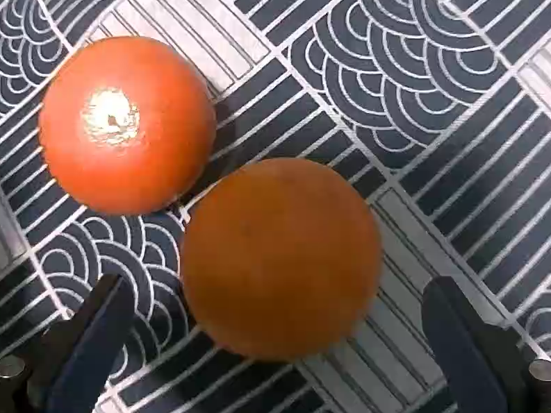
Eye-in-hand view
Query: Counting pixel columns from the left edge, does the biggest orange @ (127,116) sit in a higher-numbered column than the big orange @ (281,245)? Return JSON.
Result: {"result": "no"}
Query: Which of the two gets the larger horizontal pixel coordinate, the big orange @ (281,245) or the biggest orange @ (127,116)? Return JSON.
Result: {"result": "the big orange"}
